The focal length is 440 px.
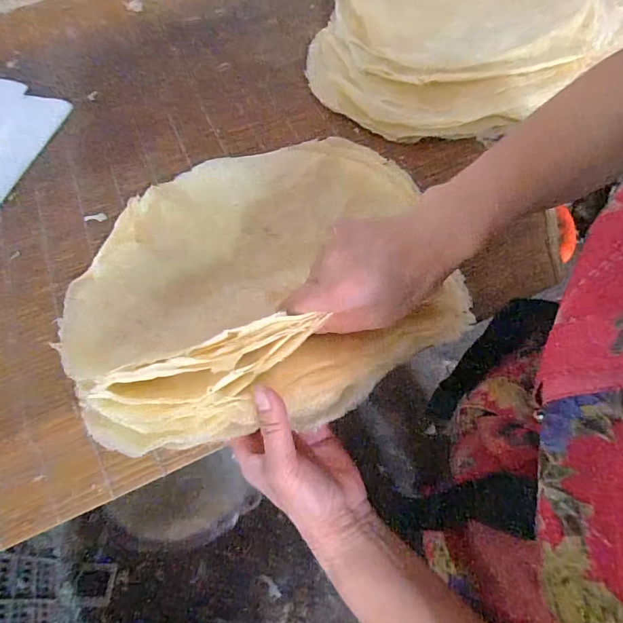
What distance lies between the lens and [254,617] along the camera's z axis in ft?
3.176

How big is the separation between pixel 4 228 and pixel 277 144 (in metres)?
0.364

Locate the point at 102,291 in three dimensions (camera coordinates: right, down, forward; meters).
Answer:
(-0.214, -0.020, 0.453)

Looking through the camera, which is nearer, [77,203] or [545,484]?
[545,484]

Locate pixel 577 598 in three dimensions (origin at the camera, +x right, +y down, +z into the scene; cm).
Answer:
(10.1, 10.9, 16.8)

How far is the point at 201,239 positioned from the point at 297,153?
15.2cm

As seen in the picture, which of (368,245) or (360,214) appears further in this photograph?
(360,214)

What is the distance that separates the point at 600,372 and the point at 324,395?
0.172 m

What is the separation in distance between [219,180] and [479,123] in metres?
0.330

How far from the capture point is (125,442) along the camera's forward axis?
34.2 centimetres

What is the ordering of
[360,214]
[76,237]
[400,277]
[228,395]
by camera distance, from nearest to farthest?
[400,277], [228,395], [360,214], [76,237]

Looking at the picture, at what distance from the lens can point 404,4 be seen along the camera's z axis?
69.9 centimetres

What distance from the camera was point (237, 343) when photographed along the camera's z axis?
0.966 ft

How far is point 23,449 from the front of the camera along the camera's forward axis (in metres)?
0.418

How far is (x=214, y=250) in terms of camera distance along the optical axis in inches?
19.15

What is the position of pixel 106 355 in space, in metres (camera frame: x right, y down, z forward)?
(-0.184, 0.040, 0.396)

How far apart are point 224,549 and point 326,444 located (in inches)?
35.10

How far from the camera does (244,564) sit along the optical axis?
3.439 feet

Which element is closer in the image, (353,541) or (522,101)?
(353,541)

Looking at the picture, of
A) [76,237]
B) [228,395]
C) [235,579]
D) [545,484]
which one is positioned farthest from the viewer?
[235,579]

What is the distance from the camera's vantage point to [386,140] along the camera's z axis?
59.0 cm

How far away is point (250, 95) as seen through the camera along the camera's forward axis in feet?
2.193

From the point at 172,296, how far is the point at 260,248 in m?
0.108
